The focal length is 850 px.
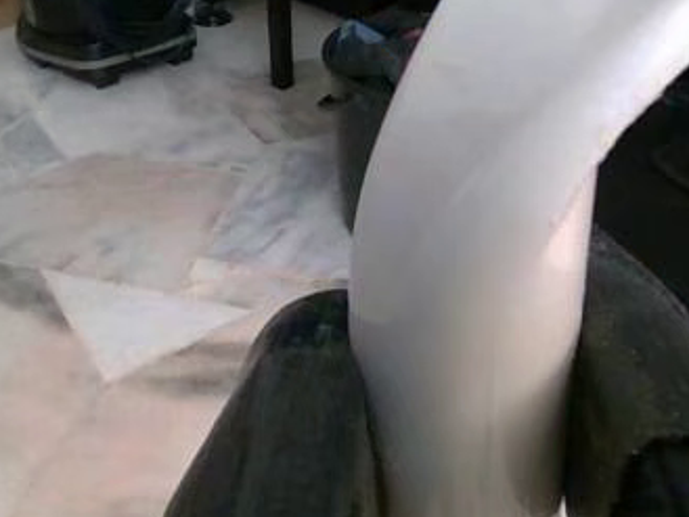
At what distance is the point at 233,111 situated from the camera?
59.99 inches

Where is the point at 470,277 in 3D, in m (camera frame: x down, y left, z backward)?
(0.001, -0.009, -0.062)

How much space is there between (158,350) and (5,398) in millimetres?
186

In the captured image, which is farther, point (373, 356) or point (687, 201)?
point (687, 201)

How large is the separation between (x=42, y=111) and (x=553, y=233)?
5.148 feet

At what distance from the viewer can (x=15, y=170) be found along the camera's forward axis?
1362mm

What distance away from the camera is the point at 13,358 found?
1.04m

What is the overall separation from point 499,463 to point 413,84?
0.108 ft

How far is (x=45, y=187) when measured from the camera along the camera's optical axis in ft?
4.36

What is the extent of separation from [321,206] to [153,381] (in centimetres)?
42.0

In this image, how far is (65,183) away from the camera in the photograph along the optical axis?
1.34 metres

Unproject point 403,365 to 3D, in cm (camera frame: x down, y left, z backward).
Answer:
(0.9, -0.5, -6.7)

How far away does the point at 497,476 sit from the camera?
73 mm

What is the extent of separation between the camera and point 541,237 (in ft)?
0.20

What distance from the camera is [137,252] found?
1.20 metres

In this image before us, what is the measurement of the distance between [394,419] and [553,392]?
0.01 meters

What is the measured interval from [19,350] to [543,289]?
1.08m

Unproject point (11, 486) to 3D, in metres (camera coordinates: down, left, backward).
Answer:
(0.247, 0.359, -0.898)

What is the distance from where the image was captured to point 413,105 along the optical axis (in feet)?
0.21
